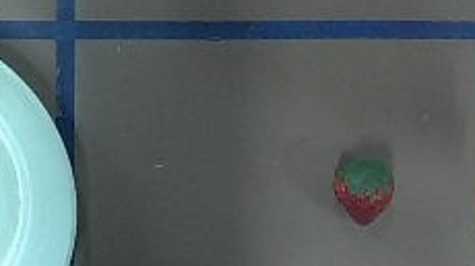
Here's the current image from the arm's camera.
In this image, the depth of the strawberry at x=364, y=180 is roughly 505 millimetres.
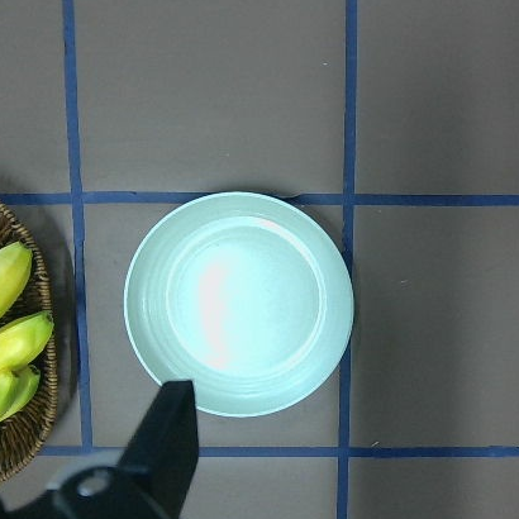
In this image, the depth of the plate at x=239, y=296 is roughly 525 millimetres.
